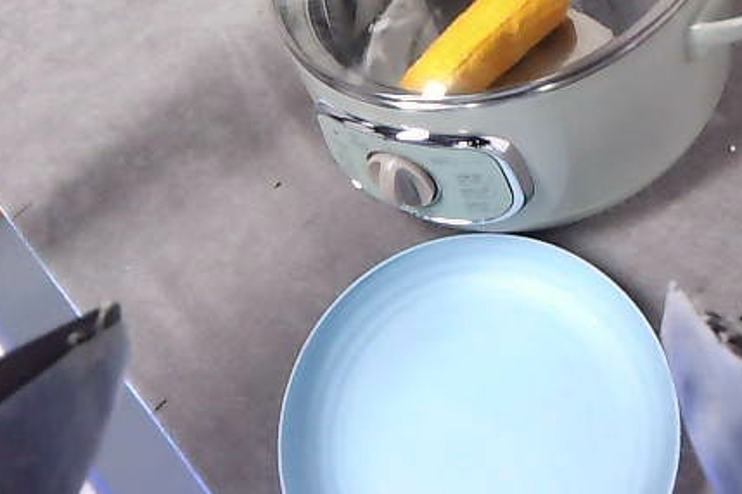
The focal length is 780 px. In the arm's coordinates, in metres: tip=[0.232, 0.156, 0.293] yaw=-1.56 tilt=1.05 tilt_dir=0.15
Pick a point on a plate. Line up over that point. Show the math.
Plate: pixel (478, 410)
Going straight down, the gripper lands: below the image
Error right in the image ≈ -0.024 m
Error up in the image ≈ 0.090 m
Image right, in the arm's axes = (cos(yaw), sin(yaw)) = (cos(-1.56), sin(-1.56)) = (0.011, -1.000)
Image up, in the arm's axes = (-sin(yaw), cos(yaw)) = (1.000, 0.011)
Move = error right × image right + error up × image up = -0.024 × (0.011, -1.000) + 0.090 × (1.000, 0.011) = (0.090, 0.025) m
Goal = tip + move = (0.232, 0.156) + (0.090, 0.025) = (0.322, 0.181) m
Distance to move = √(0.090² + 0.025²) = 0.093 m
Lined up before moving (within 0.02 m)? 0.093 ≥ 0.02, so no
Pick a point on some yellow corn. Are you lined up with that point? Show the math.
Yellow corn: pixel (488, 25)
Going straight down, the gripper lands: below the image
Error right in the image ≈ 0.006 m
Error up in the image ≈ 0.278 m
Image right, in the arm's axes = (cos(yaw), sin(yaw)) = (cos(-1.56), sin(-1.56)) = (0.011, -1.000)
Image up, in the arm's axes = (-sin(yaw), cos(yaw)) = (1.000, 0.011)
Move = error right × image right + error up × image up = 0.006 × (0.011, -1.000) + 0.278 × (1.000, 0.011) = (0.278, -0.003) m
Goal = tip + move = (0.232, 0.156) + (0.278, -0.003) = (0.510, 0.153) m
Distance to move = √(0.278² + (-0.003)²) = 0.278 m
Lined up (within 0.02 m)? 0.278 ≥ 0.02, so no
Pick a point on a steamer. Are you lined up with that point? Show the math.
Steamer: pixel (597, 158)
Going straight down, the gripper lands: below the image
Error right in the image ≈ 0.053 m
Error up in the image ≈ 0.182 m
Image right, in the arm's axes = (cos(yaw), sin(yaw)) = (cos(-1.56), sin(-1.56)) = (0.011, -1.000)
Image up, in the arm's axes = (-sin(yaw), cos(yaw)) = (1.000, 0.011)
Move = error right × image right + error up × image up = 0.053 × (0.011, -1.000) + 0.182 × (1.000, 0.011) = (0.183, -0.051) m
Goal = tip + move = (0.232, 0.156) + (0.183, -0.051) = (0.415, 0.105) m
Distance to move = √(0.183² + (-0.051)²) = 0.190 m
Lined up (within 0.02 m)? 0.190 ≥ 0.02, so no
